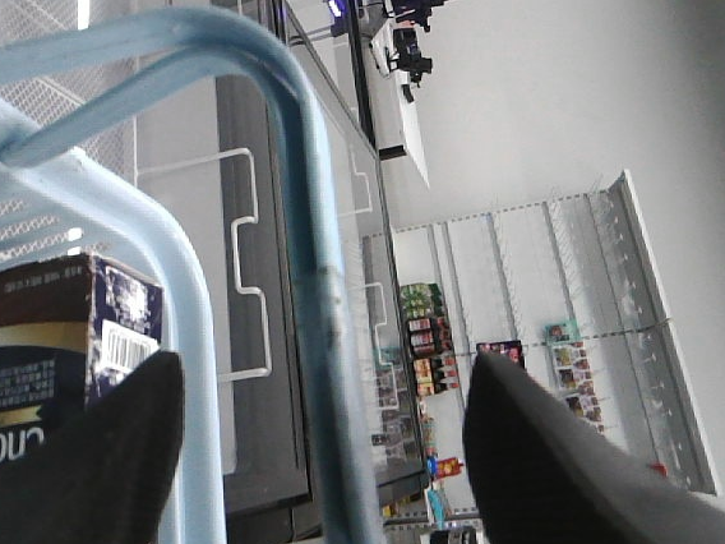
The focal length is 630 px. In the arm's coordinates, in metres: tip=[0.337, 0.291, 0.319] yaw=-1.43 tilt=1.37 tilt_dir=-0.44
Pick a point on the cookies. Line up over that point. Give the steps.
Cookies: pixel (37, 336)
Where the gripper would land: (334, 393)
Error right in the image ≈ 0.041 m (as if seen from straight overhead; perspective puts the point's pixel left of the landing spot)
Error up in the image ≈ 0.048 m
Image right, in the arm's axes = (cos(yaw), sin(yaw)) = (cos(-1.43), sin(-1.43)) = (0.140, -0.990)
Image up, in the arm's axes = (-sin(yaw), cos(yaw)) = (0.990, 0.140)
Move = error right · image right + error up · image up = 0.041 · (0.140, -0.990) + 0.048 · (0.990, 0.140) = (0.053, -0.034) m
Goal = tip + move = (0.337, 0.291) + (0.053, -0.034) = (0.390, 0.257) m
Length of the move = √(0.053² + (-0.034)²) = 0.063 m
Lined up already (within 0.02 m)? 0.063 ≥ 0.02, so no
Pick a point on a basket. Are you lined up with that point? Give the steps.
Basket: pixel (199, 341)
Where the gripper would land: (334, 393)
Error right in the image ≈ 0.113 m (as if seen from straight overhead; perspective puts the point's pixel left of the landing spot)
Error up in the image ≈ 0.073 m
Image right, in the arm's axes = (cos(yaw), sin(yaw)) = (cos(-1.43), sin(-1.43)) = (0.140, -0.990)
Image up, in the arm's axes = (-sin(yaw), cos(yaw)) = (0.990, 0.140)
Move = error right · image right + error up · image up = 0.113 · (0.140, -0.990) + 0.073 · (0.990, 0.140) = (0.088, -0.102) m
Goal = tip + move = (0.337, 0.291) + (0.088, -0.102) = (0.425, 0.189) m
Length of the move = √(0.088² + (-0.102)²) = 0.135 m
Lined up (within 0.02 m)? 0.135 ≥ 0.02, so no
